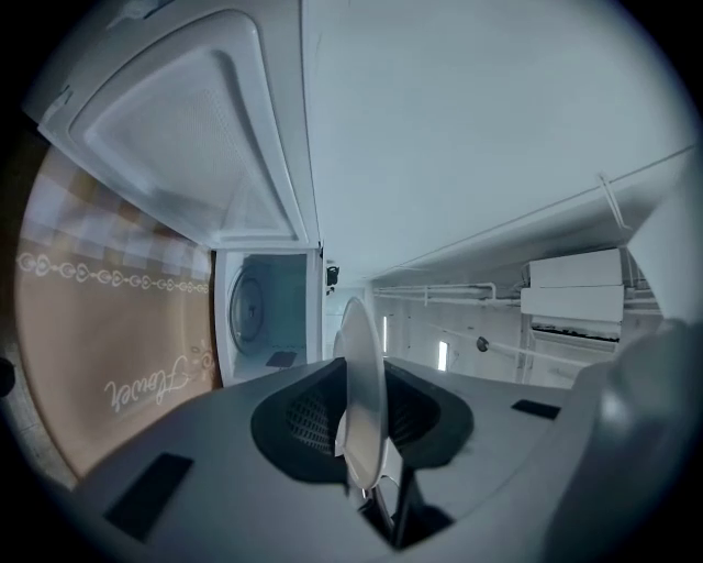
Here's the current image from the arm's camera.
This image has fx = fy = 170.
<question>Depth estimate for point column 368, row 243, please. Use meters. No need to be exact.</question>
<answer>1.43m</answer>
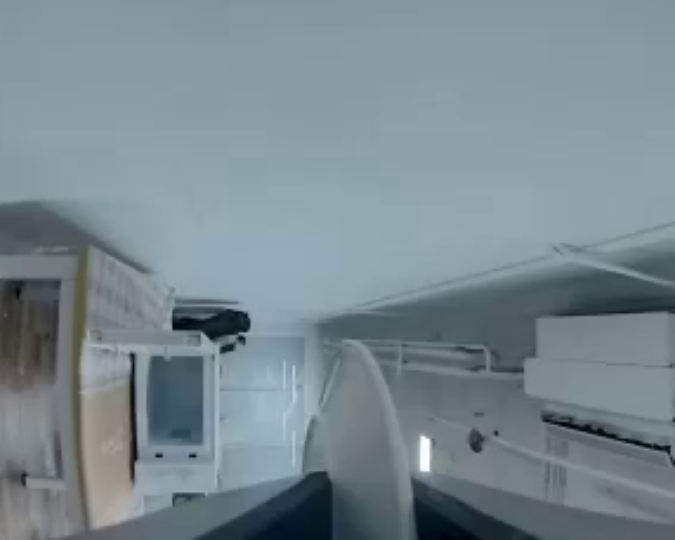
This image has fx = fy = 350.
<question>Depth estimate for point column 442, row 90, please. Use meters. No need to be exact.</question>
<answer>0.40m</answer>
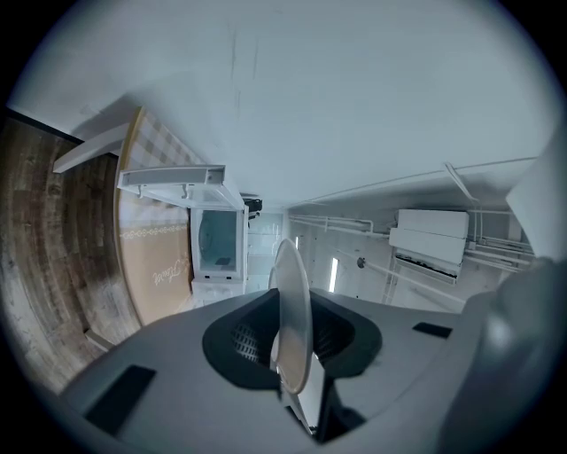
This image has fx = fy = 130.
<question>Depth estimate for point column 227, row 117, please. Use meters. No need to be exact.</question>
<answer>0.39m</answer>
